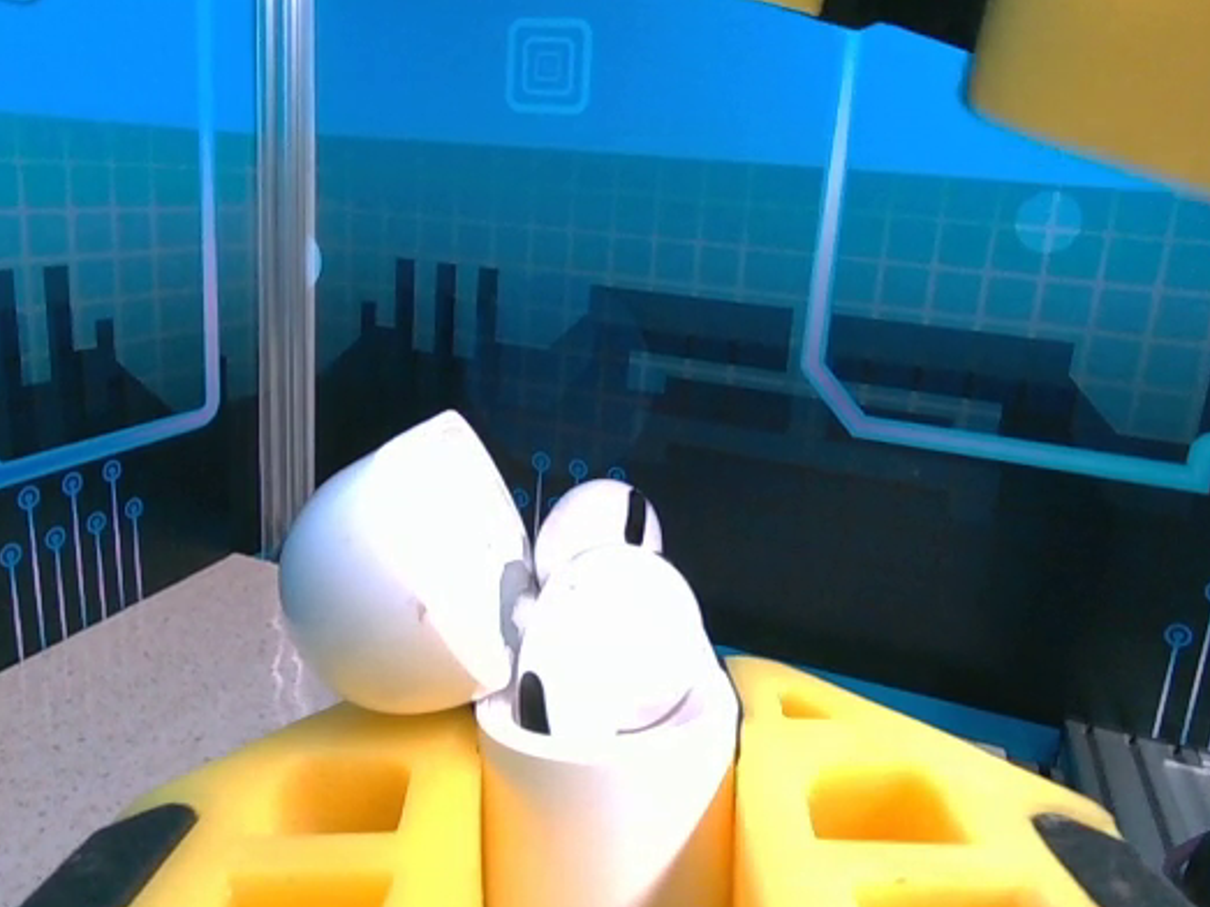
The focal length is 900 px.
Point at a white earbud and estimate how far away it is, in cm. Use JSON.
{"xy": [614, 646], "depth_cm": 7.2}
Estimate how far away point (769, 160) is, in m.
0.699
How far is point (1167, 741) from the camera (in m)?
0.678
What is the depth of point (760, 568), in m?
0.766
